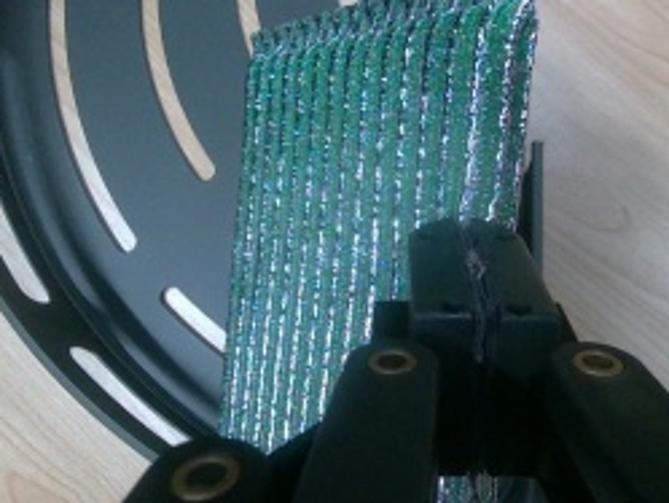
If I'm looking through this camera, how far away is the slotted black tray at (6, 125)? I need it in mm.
249 mm
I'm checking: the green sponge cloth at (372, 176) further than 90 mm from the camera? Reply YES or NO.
YES
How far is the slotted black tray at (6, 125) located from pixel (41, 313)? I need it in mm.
89 mm
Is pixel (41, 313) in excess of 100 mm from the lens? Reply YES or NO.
YES
